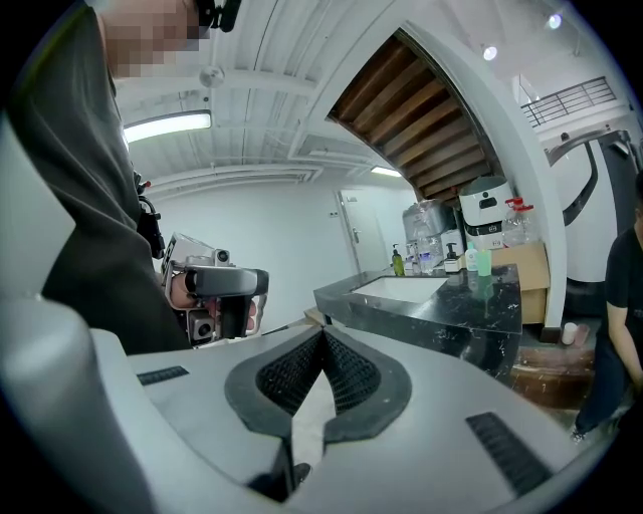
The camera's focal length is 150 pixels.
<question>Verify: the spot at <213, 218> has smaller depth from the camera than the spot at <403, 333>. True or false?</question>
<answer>False.</answer>
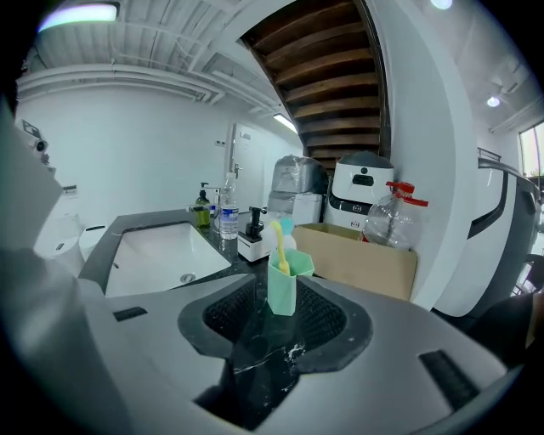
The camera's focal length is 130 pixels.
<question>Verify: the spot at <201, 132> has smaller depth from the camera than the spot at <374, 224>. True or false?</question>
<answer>False.</answer>
